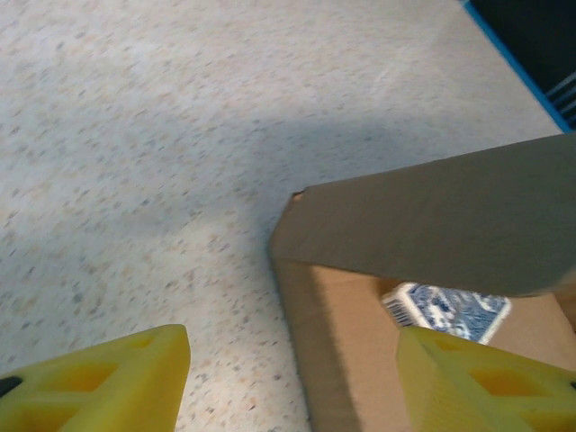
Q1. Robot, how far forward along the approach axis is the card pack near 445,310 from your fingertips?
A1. The approach-axis offset between the TCP and the card pack near 445,310 is 0.113 m.

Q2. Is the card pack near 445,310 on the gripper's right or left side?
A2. In this image, the card pack near 445,310 sits on the gripper's right.

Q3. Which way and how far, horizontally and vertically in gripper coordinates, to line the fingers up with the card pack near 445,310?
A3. The alignment correction needed for the card pack near 445,310 in the gripper's frame is 0.102 m right and 0.090 m down.

